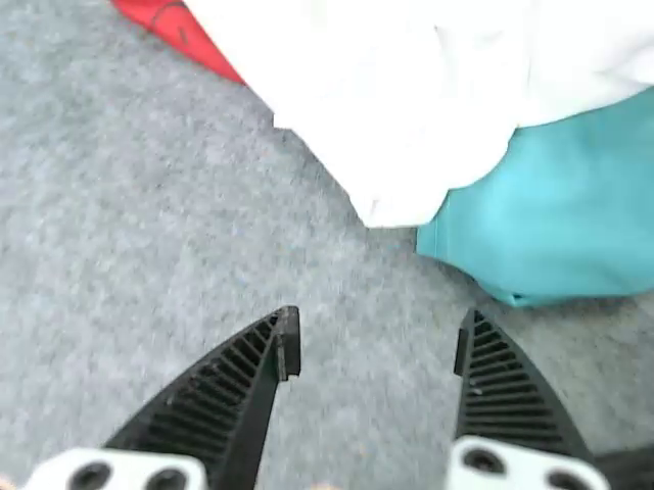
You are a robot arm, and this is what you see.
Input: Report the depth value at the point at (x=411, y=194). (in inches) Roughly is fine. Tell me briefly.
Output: The point at (x=411, y=194) appears at a camera distance of 7 in.
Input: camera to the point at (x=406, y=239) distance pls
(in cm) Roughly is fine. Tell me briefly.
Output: From where the picture was taken, the point at (x=406, y=239) is about 20 cm away.
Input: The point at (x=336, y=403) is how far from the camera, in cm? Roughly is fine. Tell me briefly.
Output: The point at (x=336, y=403) appears at a camera distance of 21 cm.
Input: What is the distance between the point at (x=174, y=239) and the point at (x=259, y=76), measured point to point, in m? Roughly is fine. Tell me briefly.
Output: The point at (x=174, y=239) and the point at (x=259, y=76) sit about 0.08 m from each other.
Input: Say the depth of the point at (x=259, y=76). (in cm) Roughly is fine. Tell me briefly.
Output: Relative to the camera, the point at (x=259, y=76) sits at a depth of 19 cm.
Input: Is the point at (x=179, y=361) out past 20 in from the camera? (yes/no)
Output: No.
